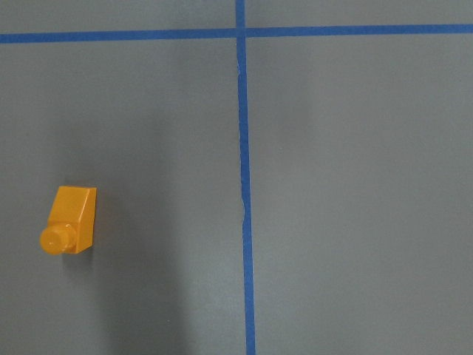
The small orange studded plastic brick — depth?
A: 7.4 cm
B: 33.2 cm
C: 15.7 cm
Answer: B
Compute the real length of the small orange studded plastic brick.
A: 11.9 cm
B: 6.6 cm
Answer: B
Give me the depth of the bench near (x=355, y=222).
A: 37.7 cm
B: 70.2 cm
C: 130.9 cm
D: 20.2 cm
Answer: A
